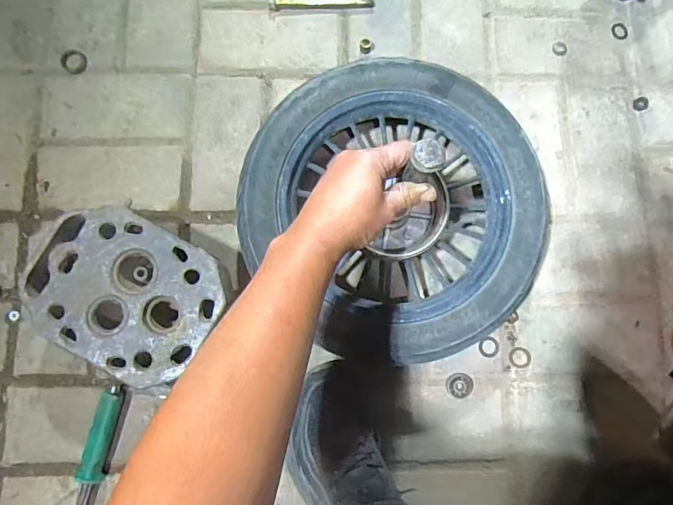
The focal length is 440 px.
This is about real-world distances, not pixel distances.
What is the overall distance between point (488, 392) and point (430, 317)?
0.143m

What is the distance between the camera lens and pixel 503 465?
53.6 cm

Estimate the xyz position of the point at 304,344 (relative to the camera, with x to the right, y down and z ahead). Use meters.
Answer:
(-0.021, 0.061, 0.297)

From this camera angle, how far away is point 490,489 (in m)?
0.530

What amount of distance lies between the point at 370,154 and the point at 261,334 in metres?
0.170

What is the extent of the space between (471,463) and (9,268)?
0.613 meters

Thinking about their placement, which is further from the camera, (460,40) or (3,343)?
(460,40)

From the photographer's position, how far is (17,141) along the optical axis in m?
0.581

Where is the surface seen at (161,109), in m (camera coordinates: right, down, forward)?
(-0.232, -0.189, 0.590)

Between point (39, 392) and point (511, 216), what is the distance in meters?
0.594

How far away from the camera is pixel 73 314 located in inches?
18.49

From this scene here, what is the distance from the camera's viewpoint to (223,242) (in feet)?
1.839

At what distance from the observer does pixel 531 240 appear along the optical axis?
50.3 cm

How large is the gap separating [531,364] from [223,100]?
1.716 ft

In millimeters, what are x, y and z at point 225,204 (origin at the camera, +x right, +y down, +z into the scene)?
(-144, -62, 576)

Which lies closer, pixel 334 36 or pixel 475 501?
pixel 475 501

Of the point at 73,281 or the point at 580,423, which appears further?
the point at 580,423

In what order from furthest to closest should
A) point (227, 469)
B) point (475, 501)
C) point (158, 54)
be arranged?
point (158, 54)
point (475, 501)
point (227, 469)

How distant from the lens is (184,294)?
47.1 cm

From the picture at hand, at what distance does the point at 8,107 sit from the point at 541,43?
28.87 inches

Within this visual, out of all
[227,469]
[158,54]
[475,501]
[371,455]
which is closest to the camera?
[227,469]

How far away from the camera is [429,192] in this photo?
1.276 feet

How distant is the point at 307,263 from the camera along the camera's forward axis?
1.039 ft
